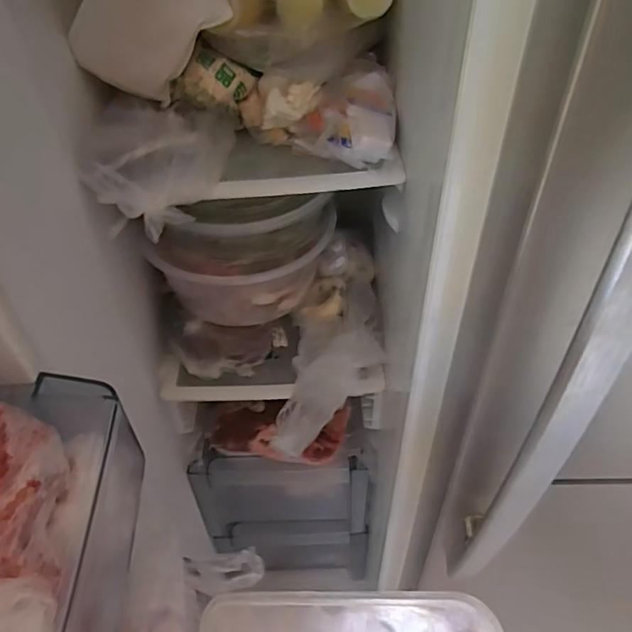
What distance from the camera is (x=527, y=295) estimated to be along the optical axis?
0.341m

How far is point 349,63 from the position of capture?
0.511 metres

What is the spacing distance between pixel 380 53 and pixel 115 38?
288 mm

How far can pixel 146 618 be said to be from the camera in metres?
0.395

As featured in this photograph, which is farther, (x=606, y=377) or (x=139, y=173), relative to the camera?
(x=139, y=173)

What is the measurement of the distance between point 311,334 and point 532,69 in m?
0.433

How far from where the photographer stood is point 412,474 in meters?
0.590

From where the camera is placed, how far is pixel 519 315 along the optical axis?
352 millimetres

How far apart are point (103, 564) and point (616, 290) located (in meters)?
0.303

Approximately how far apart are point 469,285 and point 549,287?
7.4 centimetres

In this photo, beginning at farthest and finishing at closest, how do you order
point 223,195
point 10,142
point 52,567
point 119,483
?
point 223,195 → point 10,142 → point 119,483 → point 52,567

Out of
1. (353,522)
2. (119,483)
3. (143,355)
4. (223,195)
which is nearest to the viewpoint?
(119,483)

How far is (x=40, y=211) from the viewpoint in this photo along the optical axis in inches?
16.89

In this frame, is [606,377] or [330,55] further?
[330,55]

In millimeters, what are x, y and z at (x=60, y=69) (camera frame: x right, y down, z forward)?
(-219, -211, 443)

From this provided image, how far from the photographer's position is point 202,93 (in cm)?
49.6

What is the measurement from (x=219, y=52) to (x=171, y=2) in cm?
6.9

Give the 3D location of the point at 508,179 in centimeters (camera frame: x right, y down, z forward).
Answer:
(12.1, -8.6, 32.7)

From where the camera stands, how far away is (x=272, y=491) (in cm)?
96.2

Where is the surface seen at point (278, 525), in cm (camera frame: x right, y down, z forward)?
(-7.5, 41.3, 102.2)

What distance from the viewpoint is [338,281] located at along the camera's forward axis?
0.696 meters

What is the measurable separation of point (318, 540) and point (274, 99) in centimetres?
85.2
